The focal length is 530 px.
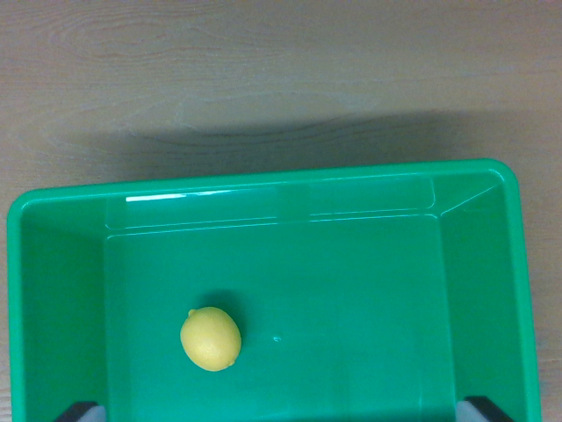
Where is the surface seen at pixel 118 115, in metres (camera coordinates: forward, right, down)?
(0.566, -0.175, -0.106)

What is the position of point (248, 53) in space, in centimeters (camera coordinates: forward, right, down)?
(56.4, -3.9, -17.1)

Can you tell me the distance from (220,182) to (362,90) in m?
0.21

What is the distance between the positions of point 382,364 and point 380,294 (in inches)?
2.70

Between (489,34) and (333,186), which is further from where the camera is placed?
(489,34)

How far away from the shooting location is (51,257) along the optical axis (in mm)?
465

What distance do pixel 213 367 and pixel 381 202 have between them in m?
0.22

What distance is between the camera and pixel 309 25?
564 mm

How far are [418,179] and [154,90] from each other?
297mm

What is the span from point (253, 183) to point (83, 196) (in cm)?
13.5

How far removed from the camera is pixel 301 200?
48.0 cm

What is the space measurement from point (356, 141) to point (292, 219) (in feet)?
0.34

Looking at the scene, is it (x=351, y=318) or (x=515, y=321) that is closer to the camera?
(x=515, y=321)

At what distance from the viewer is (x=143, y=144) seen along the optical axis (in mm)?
563

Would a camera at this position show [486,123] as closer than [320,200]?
No

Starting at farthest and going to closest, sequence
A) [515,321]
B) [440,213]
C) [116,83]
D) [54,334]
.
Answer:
1. [116,83]
2. [440,213]
3. [54,334]
4. [515,321]

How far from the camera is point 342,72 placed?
0.56 m

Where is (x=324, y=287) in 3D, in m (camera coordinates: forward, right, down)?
(0.540, 0.040, 0.072)

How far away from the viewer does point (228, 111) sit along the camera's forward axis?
0.56 m

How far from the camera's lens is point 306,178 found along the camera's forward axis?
42.3 cm

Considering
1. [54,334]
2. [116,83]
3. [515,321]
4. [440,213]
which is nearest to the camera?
[515,321]

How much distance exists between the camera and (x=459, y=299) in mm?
509

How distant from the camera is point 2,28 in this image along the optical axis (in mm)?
577
